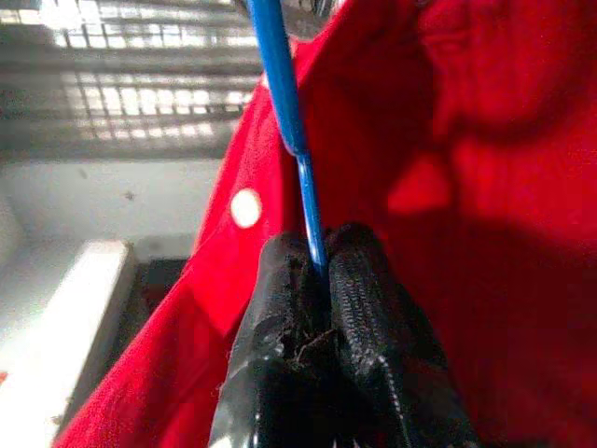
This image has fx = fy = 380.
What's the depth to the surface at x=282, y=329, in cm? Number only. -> 6.3
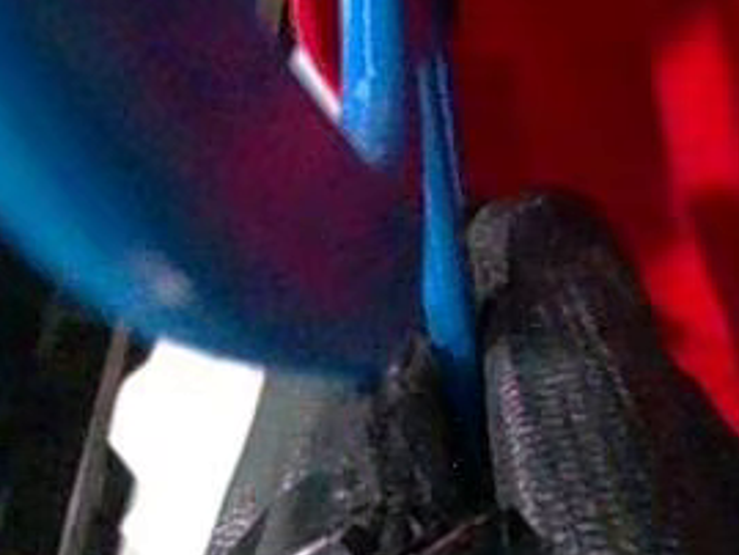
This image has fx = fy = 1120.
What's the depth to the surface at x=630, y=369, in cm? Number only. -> 6.9
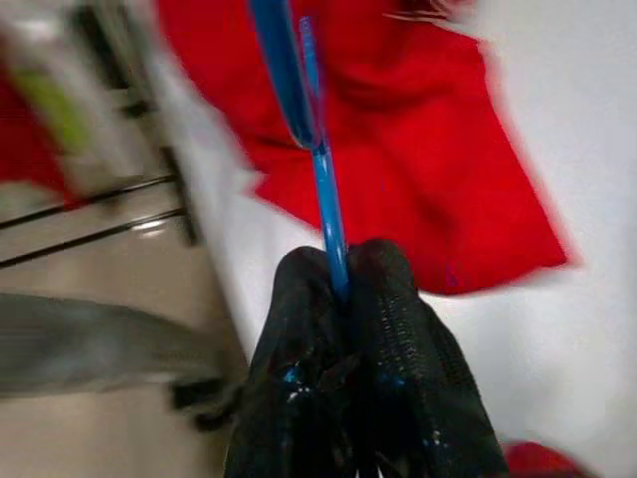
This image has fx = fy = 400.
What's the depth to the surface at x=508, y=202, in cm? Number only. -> 27.1
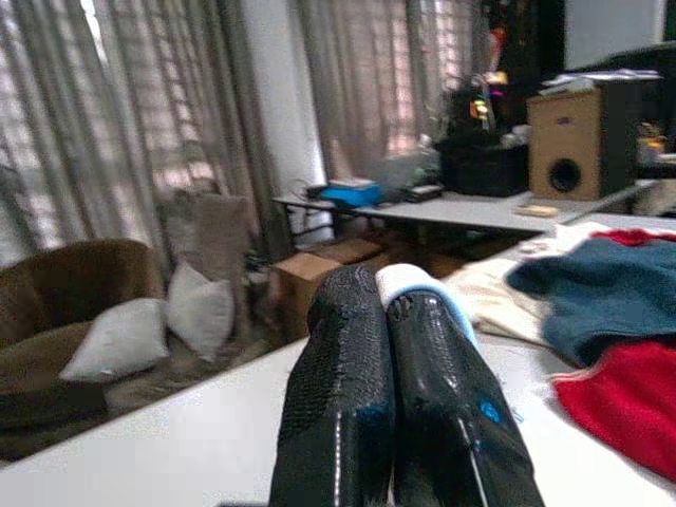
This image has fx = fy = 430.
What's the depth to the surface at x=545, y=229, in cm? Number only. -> 109.7
